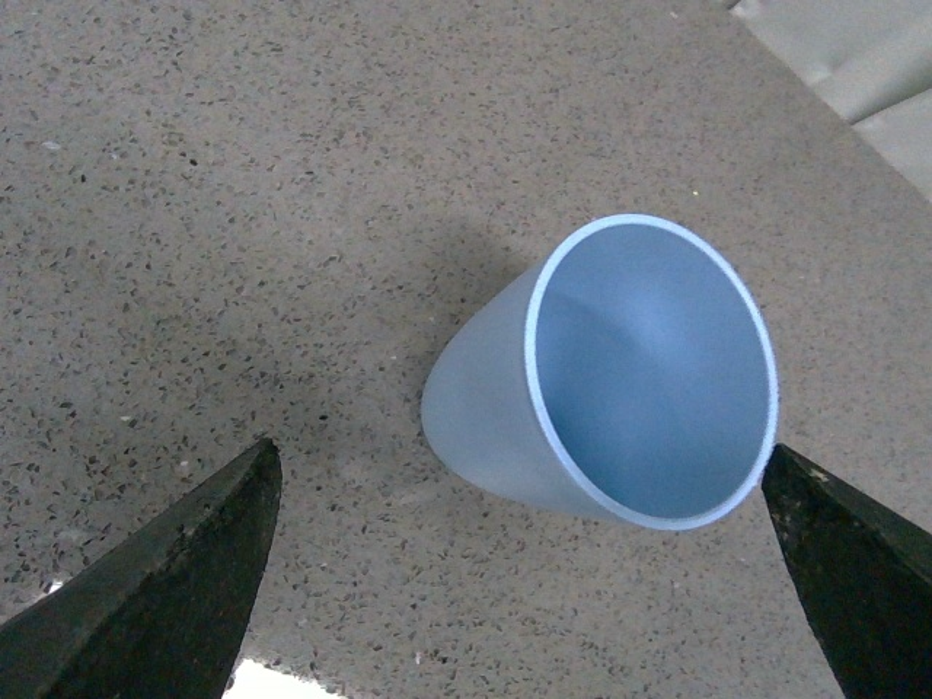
<question>How far left or right of the fingertips is the blue cup, in centimetres? Roughly is fine. Spell it out.</question>
<answer>right by four centimetres</answer>
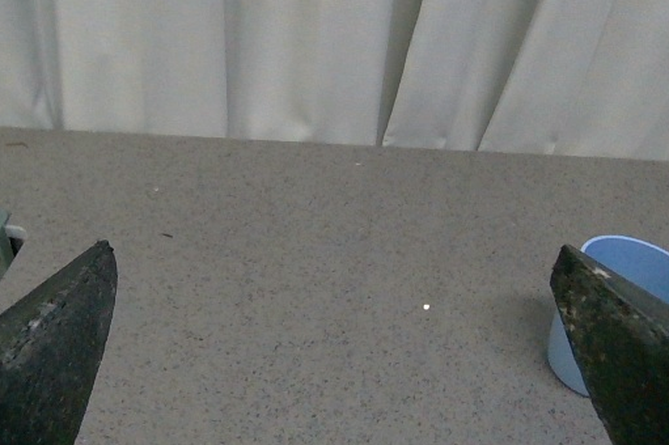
<question>How far left or right of the fingertips is the blue cup, in centimetres? Roughly is fine. Spell it out.</question>
<answer>right by twenty-five centimetres</answer>
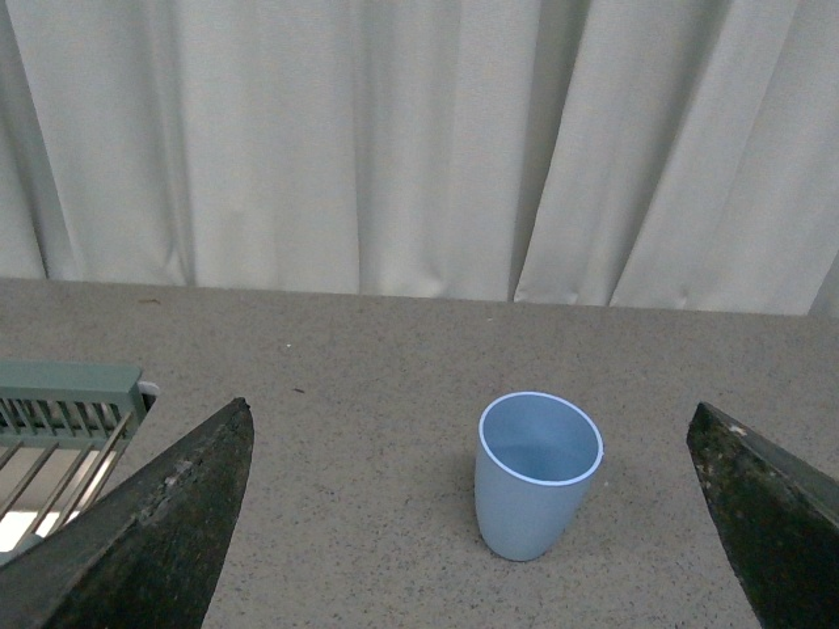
<question>How far left or right of the fingertips is the cup, in centimetres? Roughly is fine. Spell it out.</question>
<answer>right by eight centimetres</answer>
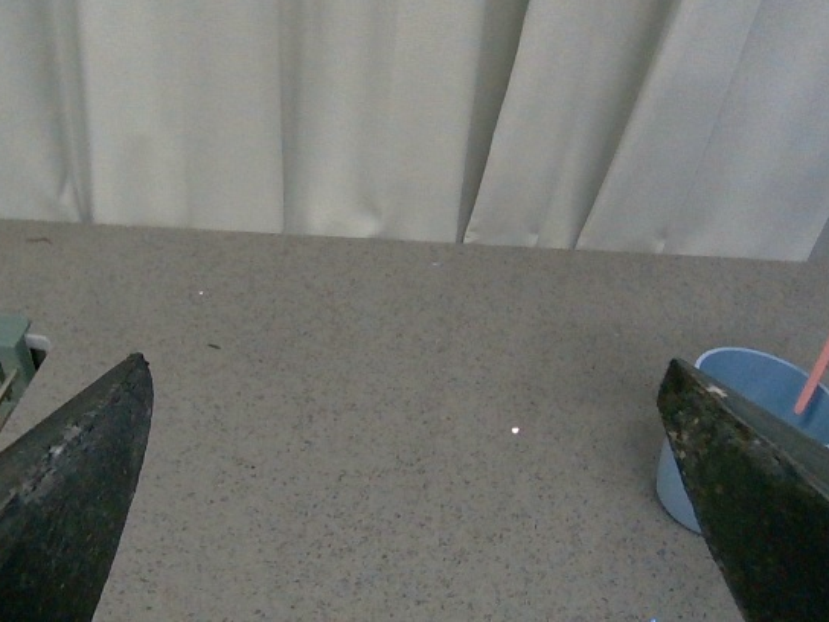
<question>How far left or right of the fingertips is the blue cup, in centimetres? Roughly is fine. Spell it out.</question>
<answer>right by twenty-six centimetres</answer>
